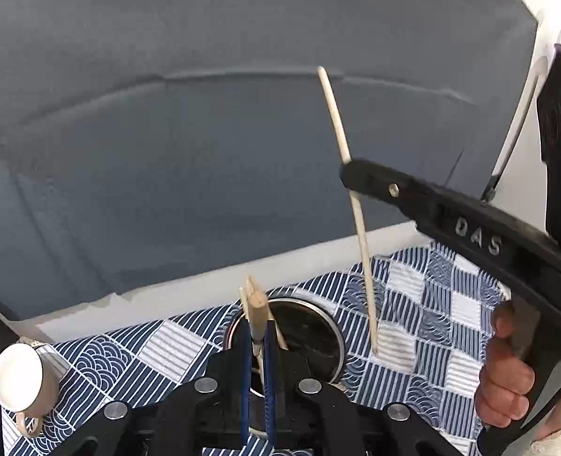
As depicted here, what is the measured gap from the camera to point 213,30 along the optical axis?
0.230 m

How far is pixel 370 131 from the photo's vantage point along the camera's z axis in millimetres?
398

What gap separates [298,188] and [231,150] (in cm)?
12.6

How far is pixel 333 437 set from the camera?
0.054 metres

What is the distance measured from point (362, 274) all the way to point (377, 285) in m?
0.036

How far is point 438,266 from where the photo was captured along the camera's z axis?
53.6cm

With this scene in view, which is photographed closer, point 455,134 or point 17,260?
point 17,260

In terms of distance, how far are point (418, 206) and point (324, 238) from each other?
16.73 inches

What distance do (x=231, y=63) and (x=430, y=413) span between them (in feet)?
1.706

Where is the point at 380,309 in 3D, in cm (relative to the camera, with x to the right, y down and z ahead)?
(17.1, 13.2, 45.2)

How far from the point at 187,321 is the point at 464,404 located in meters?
0.467

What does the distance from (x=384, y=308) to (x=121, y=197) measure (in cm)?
43.0

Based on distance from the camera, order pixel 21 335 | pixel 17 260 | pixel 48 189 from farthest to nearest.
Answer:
1. pixel 21 335
2. pixel 17 260
3. pixel 48 189

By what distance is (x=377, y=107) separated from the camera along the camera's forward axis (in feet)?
1.222

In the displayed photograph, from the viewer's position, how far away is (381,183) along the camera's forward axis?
0.481 ft

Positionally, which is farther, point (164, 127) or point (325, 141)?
point (325, 141)

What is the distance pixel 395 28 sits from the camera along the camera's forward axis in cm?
29.3

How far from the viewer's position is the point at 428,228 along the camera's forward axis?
0.104m

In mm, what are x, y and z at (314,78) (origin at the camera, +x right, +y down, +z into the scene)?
(43, -178, 309)

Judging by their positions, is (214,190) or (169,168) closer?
(169,168)

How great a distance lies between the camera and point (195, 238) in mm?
403

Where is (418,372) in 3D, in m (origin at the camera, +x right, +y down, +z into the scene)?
(0.221, 0.216, 0.371)

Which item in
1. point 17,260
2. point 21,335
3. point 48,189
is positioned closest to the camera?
point 48,189
